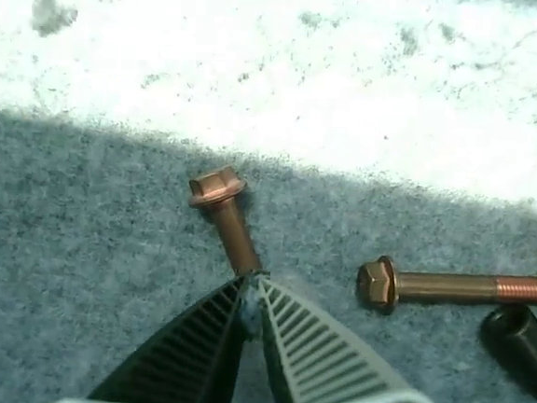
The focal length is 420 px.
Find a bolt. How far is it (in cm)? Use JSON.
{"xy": [215, 190], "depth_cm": 13.6}
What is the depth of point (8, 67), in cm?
14.4
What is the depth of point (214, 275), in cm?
15.6
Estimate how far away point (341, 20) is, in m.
0.144
